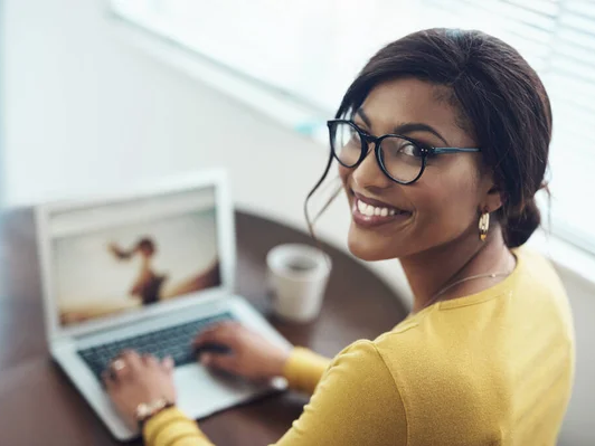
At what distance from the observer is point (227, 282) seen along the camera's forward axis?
4.28ft

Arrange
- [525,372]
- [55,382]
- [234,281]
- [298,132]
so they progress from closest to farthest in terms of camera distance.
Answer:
[525,372]
[55,382]
[234,281]
[298,132]

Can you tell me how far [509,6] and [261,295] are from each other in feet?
2.24

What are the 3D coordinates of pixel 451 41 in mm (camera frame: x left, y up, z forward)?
(-169, 199, 791)

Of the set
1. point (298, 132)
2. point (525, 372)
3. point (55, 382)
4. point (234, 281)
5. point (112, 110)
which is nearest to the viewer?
point (525, 372)

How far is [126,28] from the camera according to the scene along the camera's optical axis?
2.18 metres

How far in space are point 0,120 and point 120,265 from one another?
165cm

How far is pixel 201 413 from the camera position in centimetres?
104

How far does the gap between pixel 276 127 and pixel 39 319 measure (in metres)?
0.75

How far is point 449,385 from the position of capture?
756 mm

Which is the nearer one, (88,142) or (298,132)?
(298,132)

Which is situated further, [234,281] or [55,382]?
[234,281]

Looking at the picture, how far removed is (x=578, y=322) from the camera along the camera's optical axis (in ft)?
3.88

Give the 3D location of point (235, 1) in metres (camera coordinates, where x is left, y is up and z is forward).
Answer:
(0.16, 0.57, 1.88)

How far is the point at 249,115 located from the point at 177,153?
1.32 feet

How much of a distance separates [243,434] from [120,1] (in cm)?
161

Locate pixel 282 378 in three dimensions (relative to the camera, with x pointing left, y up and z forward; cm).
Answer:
(2, -24, 111)

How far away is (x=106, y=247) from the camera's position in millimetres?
1167

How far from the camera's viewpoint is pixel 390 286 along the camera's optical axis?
1423mm

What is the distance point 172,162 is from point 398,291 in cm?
97

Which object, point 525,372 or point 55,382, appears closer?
point 525,372

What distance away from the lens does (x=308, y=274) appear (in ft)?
4.21

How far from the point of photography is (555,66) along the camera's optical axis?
4.01ft
